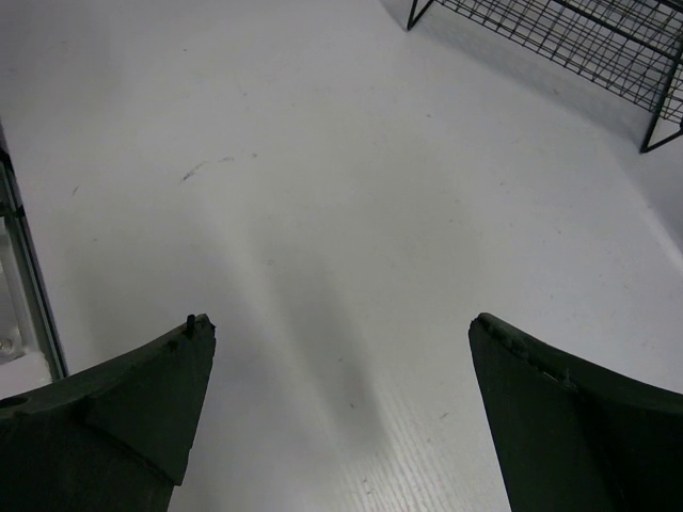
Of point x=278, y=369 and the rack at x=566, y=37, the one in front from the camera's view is point x=278, y=369.
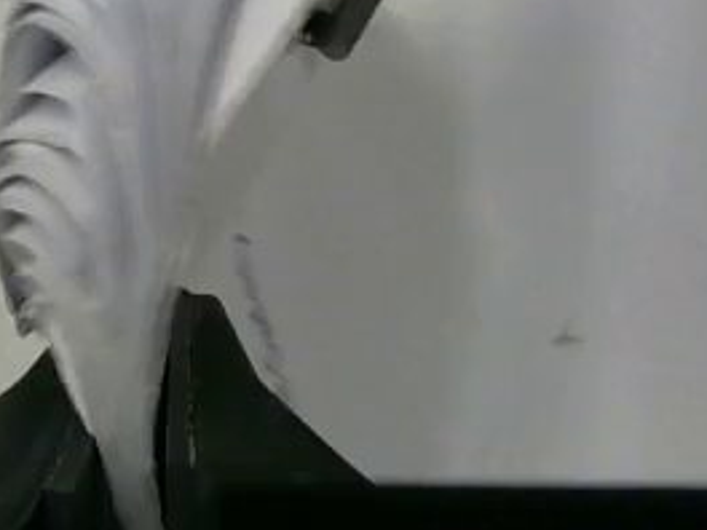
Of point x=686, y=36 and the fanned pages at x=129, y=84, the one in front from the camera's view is the fanned pages at x=129, y=84.
